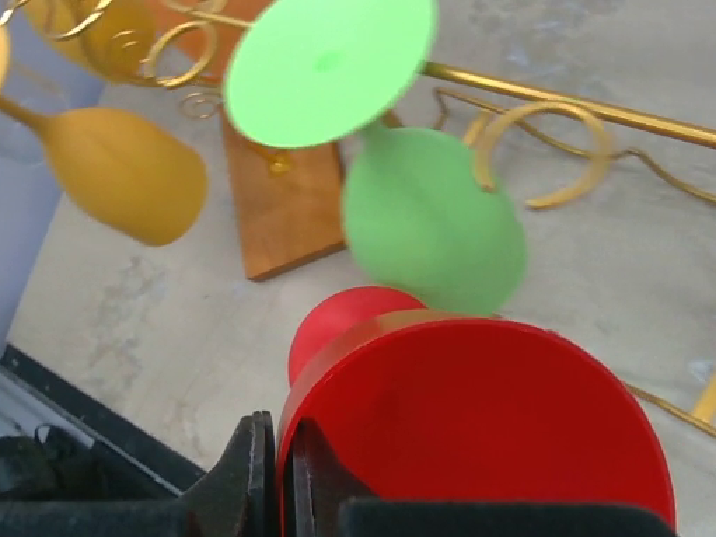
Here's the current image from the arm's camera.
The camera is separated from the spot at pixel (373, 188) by 258 mm.
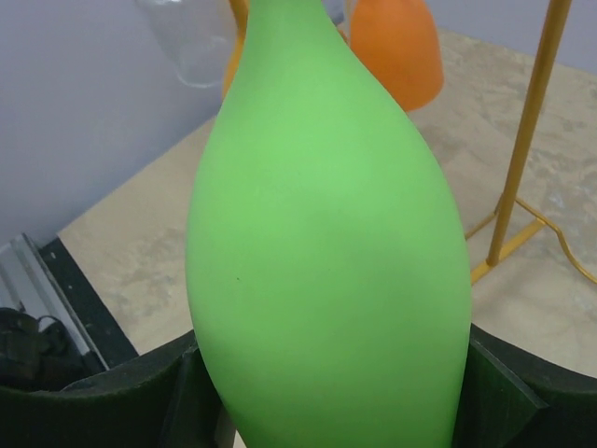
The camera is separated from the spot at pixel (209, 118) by 756 mm.
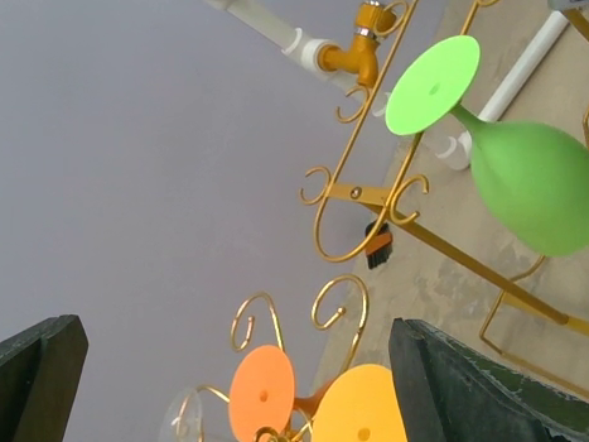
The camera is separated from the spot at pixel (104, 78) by 685 mm.
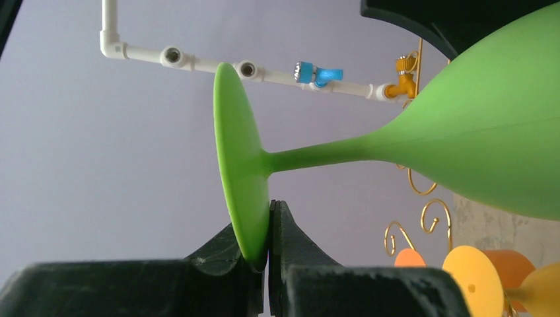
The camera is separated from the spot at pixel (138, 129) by 731 mm.
